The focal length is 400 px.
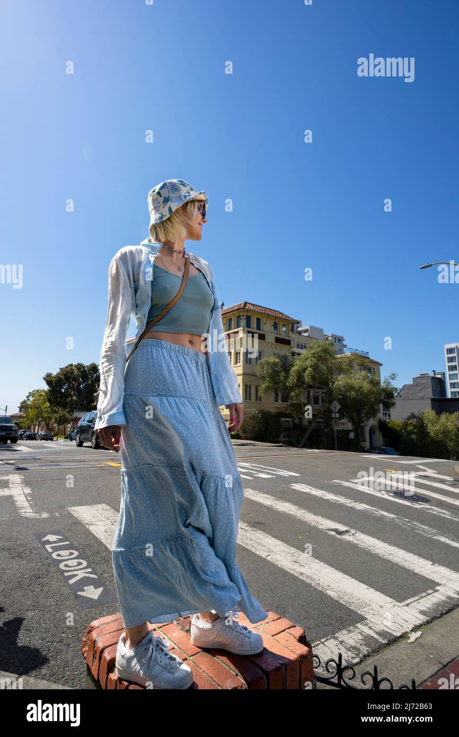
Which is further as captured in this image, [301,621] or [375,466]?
[375,466]

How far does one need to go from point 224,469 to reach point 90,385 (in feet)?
209

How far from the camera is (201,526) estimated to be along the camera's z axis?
5.81 ft

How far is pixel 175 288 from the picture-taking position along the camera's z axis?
2.13 meters

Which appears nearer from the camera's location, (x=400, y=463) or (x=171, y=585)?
(x=171, y=585)

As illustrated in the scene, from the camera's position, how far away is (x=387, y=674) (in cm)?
254

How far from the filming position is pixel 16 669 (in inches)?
88.7

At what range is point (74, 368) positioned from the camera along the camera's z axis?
61.7 metres

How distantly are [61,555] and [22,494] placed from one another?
116 inches

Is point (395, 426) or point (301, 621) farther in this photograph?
point (395, 426)

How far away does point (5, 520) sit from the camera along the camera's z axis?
16.5ft

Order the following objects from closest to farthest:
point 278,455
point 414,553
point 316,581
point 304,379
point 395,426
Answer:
point 316,581 < point 414,553 < point 278,455 < point 304,379 < point 395,426

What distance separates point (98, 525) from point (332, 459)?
1061 centimetres

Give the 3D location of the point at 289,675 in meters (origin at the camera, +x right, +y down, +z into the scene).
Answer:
(0.27, 1.41, 1.84)

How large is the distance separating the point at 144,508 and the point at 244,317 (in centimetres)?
4431

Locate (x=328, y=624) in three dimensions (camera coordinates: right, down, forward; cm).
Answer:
(75, 195, 306)

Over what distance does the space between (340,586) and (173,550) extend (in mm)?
2678

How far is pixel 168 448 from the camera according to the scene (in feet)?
6.01

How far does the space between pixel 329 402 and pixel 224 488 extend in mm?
41218

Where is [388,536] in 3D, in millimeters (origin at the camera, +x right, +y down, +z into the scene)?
(2137, 2258, 5395)

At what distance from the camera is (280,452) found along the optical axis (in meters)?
19.0

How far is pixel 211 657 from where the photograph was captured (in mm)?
1936
